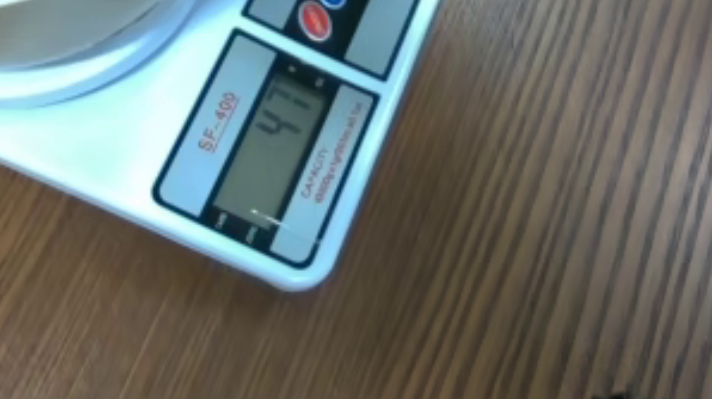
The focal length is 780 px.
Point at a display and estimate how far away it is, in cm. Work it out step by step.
Location: (290, 111)
Opposite edges: (241, 219), (302, 83)
Span in pixels = √((302 − 241)² + (219 − 83)²) = 149 px
Real span ≈ 5.1 cm
Distance from the camera = focal length × real span ÷ span in pixels = 780 × 5.1 ÷ 149 = 26.7 cm
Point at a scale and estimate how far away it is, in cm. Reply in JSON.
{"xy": [211, 123], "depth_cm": 25.7}
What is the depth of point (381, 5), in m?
0.280
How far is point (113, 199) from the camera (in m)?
0.247
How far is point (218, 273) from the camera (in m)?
0.262
